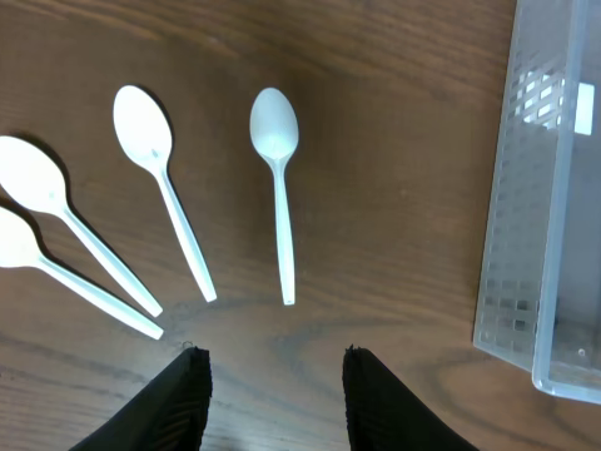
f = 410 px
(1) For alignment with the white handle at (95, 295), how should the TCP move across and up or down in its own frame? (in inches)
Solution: You'd move 5.0 inches left and 4.0 inches down.
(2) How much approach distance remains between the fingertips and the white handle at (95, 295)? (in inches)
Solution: That'd be 6.7 inches.
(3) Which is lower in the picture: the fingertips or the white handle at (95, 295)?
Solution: The fingertips are lower in the picture.
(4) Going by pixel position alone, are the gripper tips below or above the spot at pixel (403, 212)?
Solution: In the picture, the gripper tips are below the spot at pixel (403, 212).
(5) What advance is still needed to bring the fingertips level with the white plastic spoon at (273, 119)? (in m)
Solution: 0.250 meters or so.
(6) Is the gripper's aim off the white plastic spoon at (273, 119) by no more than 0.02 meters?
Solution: Yes
